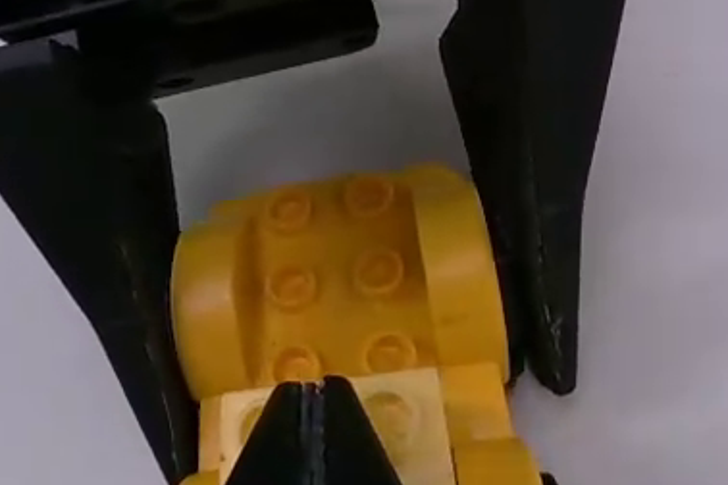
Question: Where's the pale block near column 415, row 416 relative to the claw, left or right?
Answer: That's right.

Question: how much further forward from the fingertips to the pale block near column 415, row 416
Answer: Roughly 0.3 inches.

